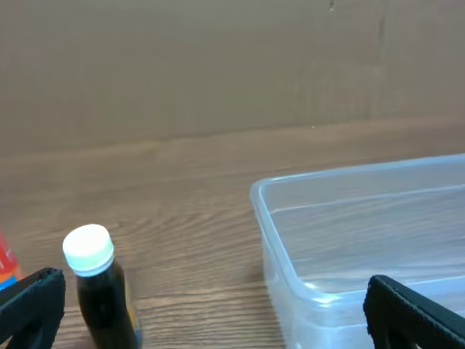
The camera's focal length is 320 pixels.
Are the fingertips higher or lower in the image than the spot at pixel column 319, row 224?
Lower.
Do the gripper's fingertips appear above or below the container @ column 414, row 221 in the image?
Below.
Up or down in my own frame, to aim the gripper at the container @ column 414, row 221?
Down.
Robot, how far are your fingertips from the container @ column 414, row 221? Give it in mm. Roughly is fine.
319mm.
